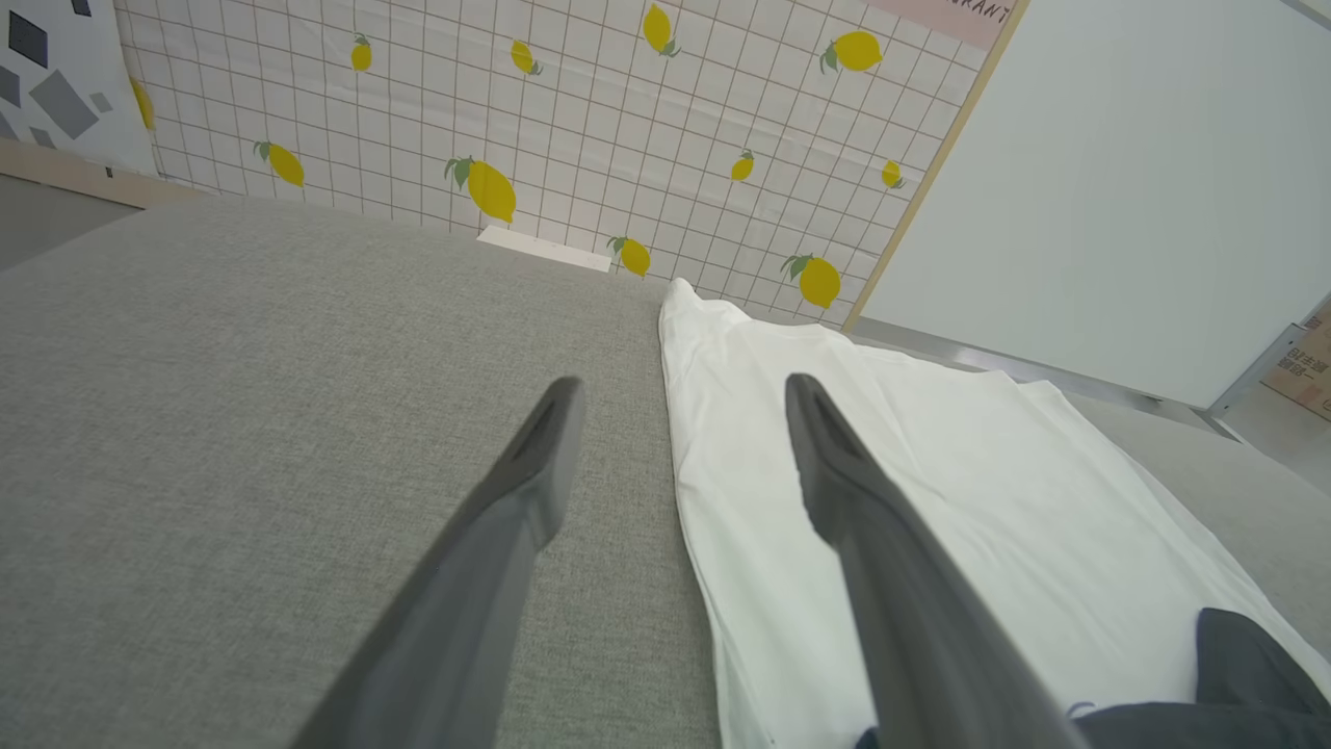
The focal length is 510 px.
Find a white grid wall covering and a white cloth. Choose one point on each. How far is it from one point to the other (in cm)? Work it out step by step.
White grid wall covering: pixel (617, 133), depth: about 75.4 cm
White cloth: pixel (1084, 552), depth: about 25.8 cm
Difference in the image plane: about 51.8 cm
Depth difference = 75.4 - 25.8 = 49.6 cm
Total distance = sqrt(difference in the image plane^2 + depth difference^2) = sqrt(51.8^2 + 49.6^2) = 71.7 cm
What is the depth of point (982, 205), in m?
0.956
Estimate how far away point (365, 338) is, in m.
0.255
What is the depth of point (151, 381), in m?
0.203
